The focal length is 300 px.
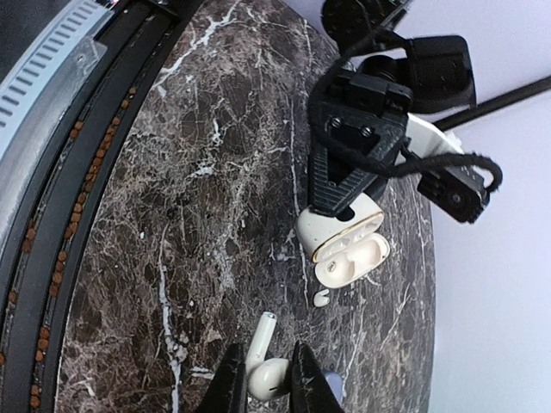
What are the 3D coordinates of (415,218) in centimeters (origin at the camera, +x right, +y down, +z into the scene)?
(33.5, 2.4, 60.9)

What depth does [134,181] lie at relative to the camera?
9.09 inches

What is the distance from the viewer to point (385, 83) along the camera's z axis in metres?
0.179

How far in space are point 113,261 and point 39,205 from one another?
73mm

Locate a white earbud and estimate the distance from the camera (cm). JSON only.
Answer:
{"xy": [265, 365], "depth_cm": 8.2}

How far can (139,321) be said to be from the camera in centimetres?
20.4

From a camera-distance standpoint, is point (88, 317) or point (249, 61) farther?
point (249, 61)

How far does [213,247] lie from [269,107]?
0.659 feet

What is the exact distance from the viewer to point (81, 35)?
212 millimetres

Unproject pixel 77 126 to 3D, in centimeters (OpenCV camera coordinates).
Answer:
(-16.0, -6.9, 20.8)

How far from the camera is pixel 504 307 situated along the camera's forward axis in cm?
48.7

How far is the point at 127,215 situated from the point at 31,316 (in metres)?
0.112

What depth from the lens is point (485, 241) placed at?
1.904 ft

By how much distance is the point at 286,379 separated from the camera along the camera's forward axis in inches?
2.75

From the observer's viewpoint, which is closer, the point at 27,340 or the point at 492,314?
the point at 27,340

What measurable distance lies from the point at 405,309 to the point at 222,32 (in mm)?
546

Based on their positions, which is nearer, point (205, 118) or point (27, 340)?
point (27, 340)

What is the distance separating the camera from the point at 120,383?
0.179m
